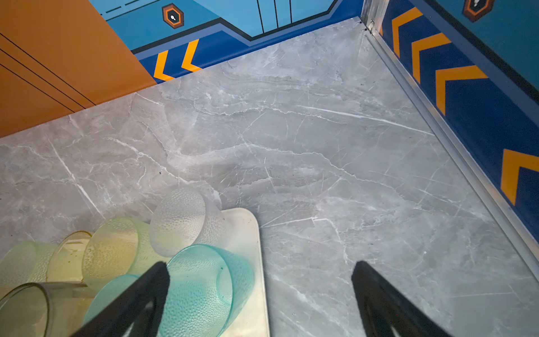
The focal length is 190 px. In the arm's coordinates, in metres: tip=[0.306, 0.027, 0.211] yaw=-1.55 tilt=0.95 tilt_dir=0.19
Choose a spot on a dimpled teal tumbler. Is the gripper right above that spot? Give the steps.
Dimpled teal tumbler: pixel (189, 314)
Where the gripper would land: (292, 266)
Offset right in the picture ≈ -0.088 m
Offset up in the picture ≈ -0.036 m
Picture right, in the arm's axes = (cos(yaw), sin(yaw)) = (cos(-1.55), sin(-1.55)) = (0.021, -1.000)
Picture up, in the arm's axes = (-sin(yaw), cos(yaw)) = (1.000, 0.021)
Move = offset right · picture right + offset up · picture up = -0.088 · (0.021, -1.000) + (-0.036) · (1.000, 0.021) = (-0.038, 0.087) m
Goal = tip + move = (0.306, 0.027) + (-0.038, 0.087) = (0.268, 0.114) m
Length of the move = √((-0.038)² + 0.087²) = 0.095 m
Lined up (within 0.02 m)? 0.095 ≥ 0.02, so no
